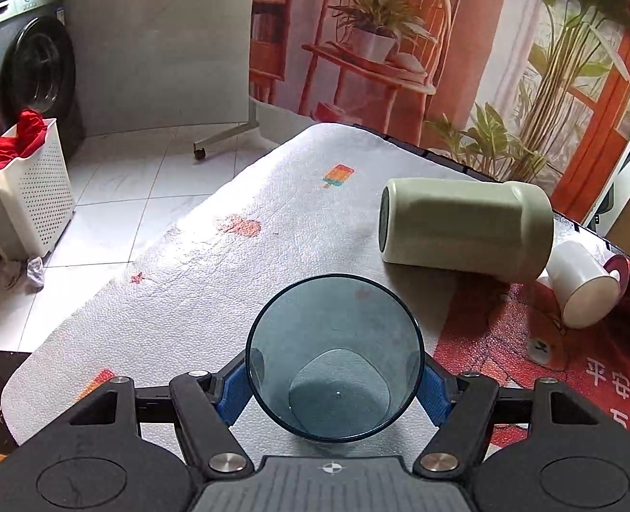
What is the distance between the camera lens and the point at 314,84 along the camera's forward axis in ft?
3.430

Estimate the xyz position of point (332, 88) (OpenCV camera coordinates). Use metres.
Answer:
(0.049, -0.510, 1.011)

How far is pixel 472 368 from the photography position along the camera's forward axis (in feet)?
0.753

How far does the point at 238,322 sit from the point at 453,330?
15.8 centimetres

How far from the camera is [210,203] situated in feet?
1.074

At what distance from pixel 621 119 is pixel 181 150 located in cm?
144.9

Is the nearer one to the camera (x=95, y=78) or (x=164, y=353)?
(x=164, y=353)

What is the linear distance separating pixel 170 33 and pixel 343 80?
32.40 inches

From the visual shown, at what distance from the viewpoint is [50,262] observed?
2.868 ft

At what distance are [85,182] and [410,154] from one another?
125.0cm

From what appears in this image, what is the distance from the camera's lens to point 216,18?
1.181 m

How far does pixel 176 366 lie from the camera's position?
212mm

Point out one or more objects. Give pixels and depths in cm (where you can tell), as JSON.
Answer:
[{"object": "white lid-cup", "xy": [582, 282], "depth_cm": 23.2}, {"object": "washing machine", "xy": [22, 56]}, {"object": "blue see-through cup", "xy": [335, 359]}, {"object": "pale green cup", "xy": [466, 230], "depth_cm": 24.5}, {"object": "photo backdrop", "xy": [435, 42], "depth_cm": 73.0}, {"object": "laundry basket", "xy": [22, 191]}]

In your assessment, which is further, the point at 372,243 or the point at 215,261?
the point at 372,243

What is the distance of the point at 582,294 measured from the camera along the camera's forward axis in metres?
0.234

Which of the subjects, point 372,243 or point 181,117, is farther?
point 181,117

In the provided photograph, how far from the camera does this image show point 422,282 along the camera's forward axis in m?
0.283

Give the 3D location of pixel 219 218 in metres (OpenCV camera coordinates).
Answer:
(-0.086, -0.034, 0.315)
